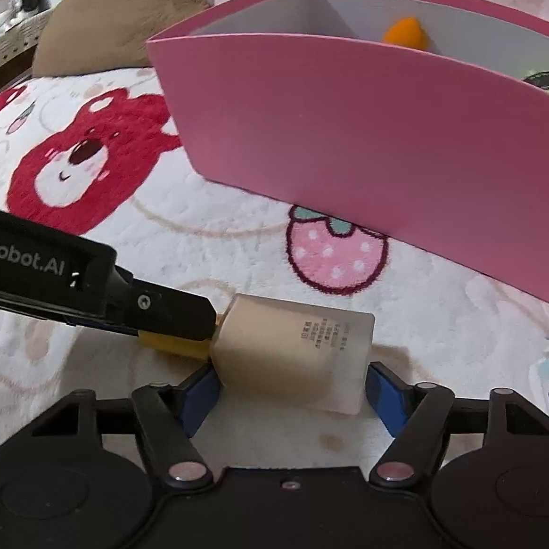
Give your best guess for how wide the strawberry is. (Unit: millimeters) 56 millimeters
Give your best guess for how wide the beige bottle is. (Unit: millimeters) 41 millimeters
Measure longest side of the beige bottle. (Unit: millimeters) 59 millimeters
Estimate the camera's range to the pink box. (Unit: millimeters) 141 millimeters
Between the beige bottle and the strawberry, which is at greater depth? The strawberry
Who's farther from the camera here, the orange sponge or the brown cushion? The brown cushion
